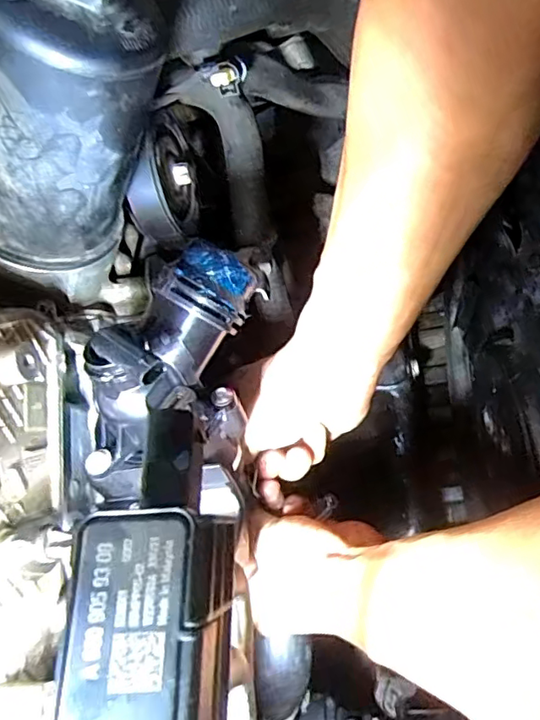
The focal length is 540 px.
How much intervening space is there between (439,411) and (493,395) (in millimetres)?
343

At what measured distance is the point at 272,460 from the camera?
1.150 feet

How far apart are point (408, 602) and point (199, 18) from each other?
27.7 cm

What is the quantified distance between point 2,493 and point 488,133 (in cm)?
23.6

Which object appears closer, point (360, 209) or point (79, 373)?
point (360, 209)

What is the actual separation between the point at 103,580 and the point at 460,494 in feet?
2.179

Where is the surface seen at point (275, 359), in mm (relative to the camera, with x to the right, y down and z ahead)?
(6, -2, 324)

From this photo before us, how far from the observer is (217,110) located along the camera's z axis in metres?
0.351

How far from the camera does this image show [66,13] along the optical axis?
7.03 inches

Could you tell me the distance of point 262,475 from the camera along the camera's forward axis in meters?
0.354

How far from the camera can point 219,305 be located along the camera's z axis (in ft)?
0.841

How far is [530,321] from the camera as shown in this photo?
0.315 meters

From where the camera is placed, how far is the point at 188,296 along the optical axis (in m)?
0.255

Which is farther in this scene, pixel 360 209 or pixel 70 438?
pixel 70 438

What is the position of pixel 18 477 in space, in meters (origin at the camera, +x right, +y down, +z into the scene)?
(-0.097, 0.045, 0.239)

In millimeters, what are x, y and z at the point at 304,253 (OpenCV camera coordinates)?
(43, -122, 605)

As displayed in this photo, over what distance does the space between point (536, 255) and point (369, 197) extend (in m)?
0.121

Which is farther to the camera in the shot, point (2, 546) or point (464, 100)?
point (2, 546)

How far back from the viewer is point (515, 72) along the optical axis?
184mm

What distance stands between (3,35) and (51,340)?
0.131 m

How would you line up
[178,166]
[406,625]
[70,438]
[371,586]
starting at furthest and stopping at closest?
[178,166], [70,438], [371,586], [406,625]

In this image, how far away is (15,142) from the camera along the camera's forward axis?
0.697 ft

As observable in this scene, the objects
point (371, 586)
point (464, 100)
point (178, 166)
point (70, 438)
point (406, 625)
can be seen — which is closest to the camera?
point (464, 100)
